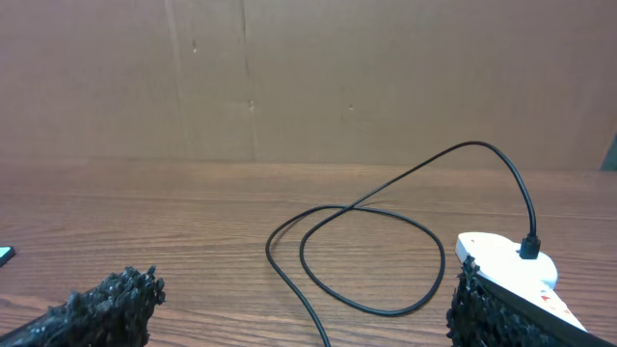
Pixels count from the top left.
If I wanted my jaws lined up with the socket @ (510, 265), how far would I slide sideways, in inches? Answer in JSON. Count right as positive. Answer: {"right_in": 7.4}
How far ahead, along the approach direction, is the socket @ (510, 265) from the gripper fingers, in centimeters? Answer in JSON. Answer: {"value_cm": 15.4}
